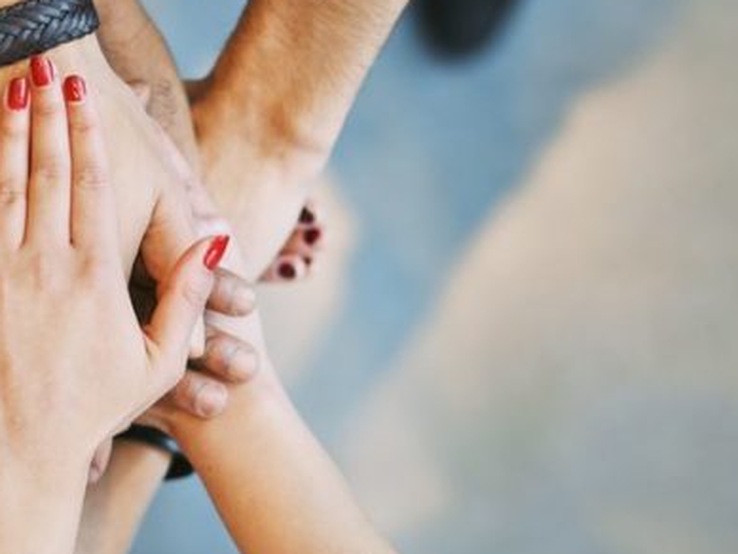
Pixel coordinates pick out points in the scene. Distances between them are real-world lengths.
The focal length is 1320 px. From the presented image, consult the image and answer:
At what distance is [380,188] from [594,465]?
0.35 meters

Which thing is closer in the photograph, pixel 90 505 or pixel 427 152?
pixel 90 505

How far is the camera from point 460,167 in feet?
4.55

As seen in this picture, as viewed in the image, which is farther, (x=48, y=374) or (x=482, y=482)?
(x=482, y=482)

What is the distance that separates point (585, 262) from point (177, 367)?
66 cm

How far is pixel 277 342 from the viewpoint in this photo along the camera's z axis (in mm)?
1324

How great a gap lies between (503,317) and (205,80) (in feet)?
1.51

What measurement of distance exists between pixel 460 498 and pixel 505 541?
2.4 inches

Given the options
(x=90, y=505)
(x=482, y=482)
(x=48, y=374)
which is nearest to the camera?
(x=48, y=374)

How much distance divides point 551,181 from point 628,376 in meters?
0.21

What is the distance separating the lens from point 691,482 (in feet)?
4.43

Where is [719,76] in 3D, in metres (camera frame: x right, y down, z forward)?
(0.36, -0.21, 1.43)

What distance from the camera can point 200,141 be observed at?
3.30 ft

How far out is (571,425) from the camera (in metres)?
1.35

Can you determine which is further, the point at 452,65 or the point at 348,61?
the point at 452,65

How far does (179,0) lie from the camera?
137 cm

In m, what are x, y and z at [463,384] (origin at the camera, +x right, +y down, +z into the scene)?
(0.09, 0.11, 1.35)

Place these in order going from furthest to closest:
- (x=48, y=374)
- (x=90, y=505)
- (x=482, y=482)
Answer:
(x=482, y=482) → (x=90, y=505) → (x=48, y=374)

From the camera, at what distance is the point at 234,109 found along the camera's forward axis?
1003mm

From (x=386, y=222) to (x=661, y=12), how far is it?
368 mm

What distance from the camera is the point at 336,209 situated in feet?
4.45

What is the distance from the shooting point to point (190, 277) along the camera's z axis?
823mm

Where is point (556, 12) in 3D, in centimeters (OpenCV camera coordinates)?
(19, -28, 142)
